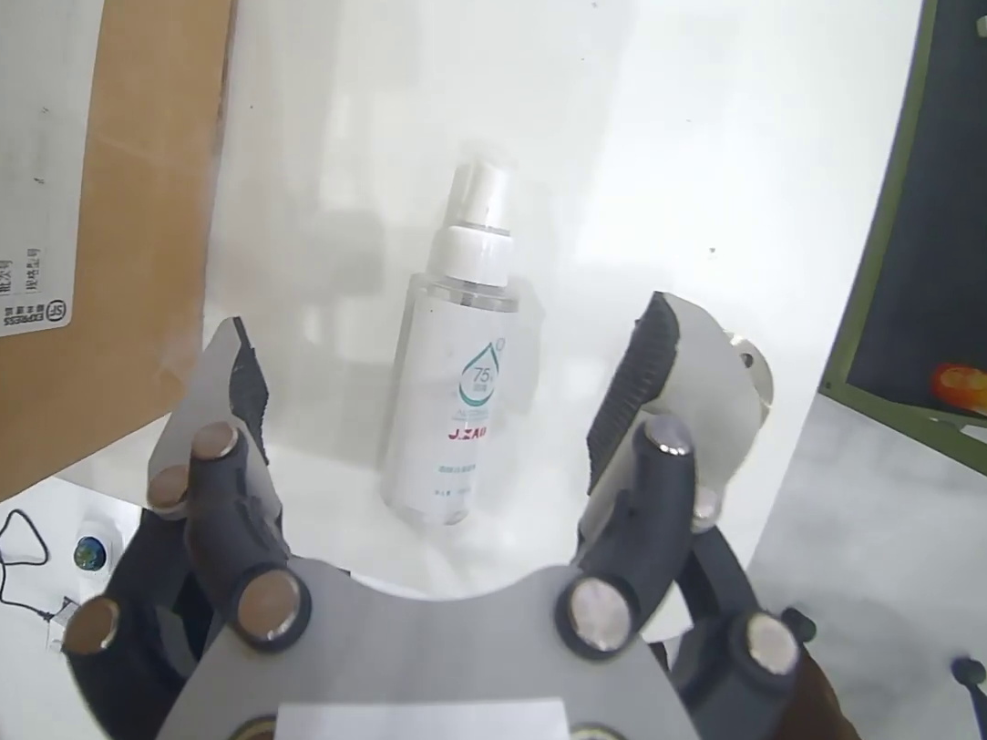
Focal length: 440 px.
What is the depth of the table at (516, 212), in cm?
18.8
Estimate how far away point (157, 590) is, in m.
0.070
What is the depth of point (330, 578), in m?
0.060
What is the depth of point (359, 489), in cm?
21.2
